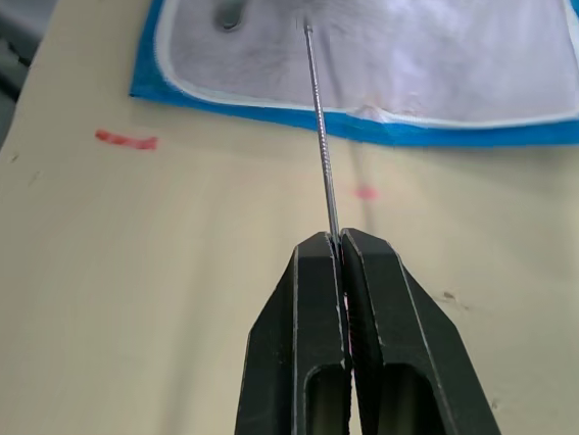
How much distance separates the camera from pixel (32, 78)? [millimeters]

Approximately 148 millimeters.

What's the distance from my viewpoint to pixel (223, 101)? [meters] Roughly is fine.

0.15 meters or so.

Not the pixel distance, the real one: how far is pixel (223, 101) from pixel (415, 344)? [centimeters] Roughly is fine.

Roughly 12 centimeters.

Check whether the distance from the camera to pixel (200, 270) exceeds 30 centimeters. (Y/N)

N

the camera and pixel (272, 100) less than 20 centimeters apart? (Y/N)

Y

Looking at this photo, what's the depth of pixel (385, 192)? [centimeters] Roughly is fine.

About 16 centimeters from the camera.

